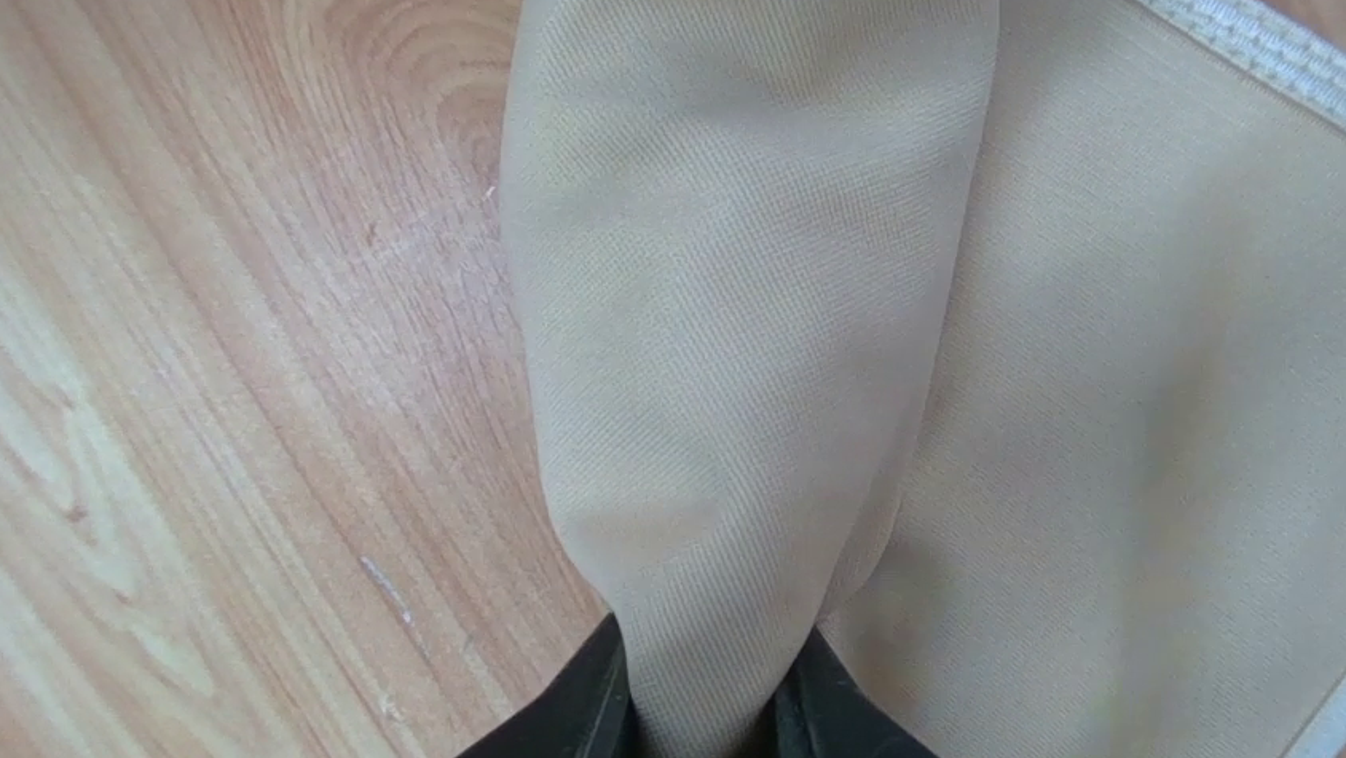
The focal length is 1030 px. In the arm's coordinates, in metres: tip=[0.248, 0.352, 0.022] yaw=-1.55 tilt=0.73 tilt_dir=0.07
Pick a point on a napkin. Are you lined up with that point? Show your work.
Napkin: at (1133, 383)
Spot straight below the gripper: (697, 640)
Error right in the picture ≈ 0.061 m
Error up in the picture ≈ 0.037 m
Picture right, in the arm's axes = (cos(yaw), sin(yaw)) = (cos(-1.55), sin(-1.55)) = (0.021, -1.000)
Picture up, in the arm's axes = (-sin(yaw), cos(yaw)) = (1.000, 0.021)
Move = error right × picture right + error up × picture up = 0.061 × (0.021, -1.000) + 0.037 × (1.000, 0.021) = (0.038, -0.060) m
Target = tip + move = (0.248, 0.352) + (0.038, -0.060) = (0.286, 0.292) m
Distance to move = √(0.038² + (-0.060)²) = 0.071 m
Lined up (within 0.02 m)? 0.071 ≥ 0.02, so no
